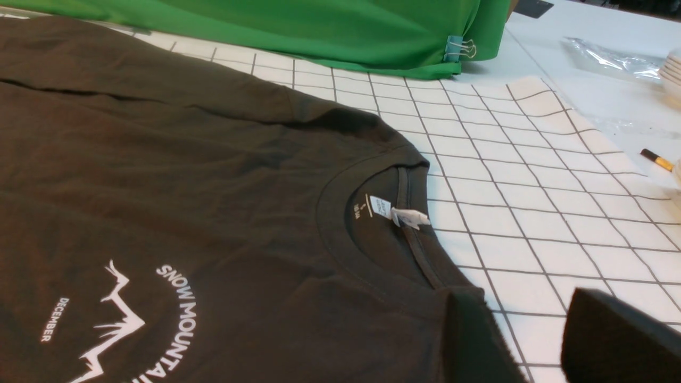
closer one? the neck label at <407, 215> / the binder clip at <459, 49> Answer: the neck label
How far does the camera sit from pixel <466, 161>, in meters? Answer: about 0.498 m
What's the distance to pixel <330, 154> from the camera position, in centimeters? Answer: about 45.1 cm
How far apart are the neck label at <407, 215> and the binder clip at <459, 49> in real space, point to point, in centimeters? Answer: about 37.3 cm
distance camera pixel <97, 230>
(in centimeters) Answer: about 33.2 cm
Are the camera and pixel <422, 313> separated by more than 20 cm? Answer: yes
